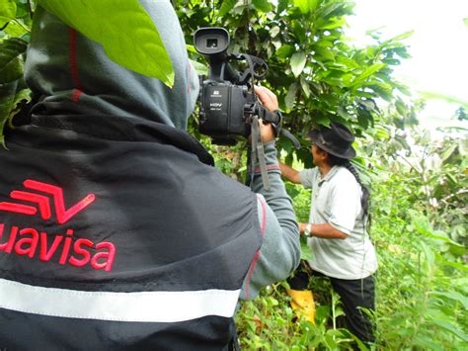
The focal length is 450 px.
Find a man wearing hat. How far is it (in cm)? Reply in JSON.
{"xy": [336, 229], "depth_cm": 277.4}
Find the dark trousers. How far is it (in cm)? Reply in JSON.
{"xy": [349, 300], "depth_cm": 289.1}
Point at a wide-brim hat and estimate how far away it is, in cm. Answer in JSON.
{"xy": [335, 140], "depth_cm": 278.2}
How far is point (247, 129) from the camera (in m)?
1.666
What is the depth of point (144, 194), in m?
1.150
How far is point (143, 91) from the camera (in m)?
1.214
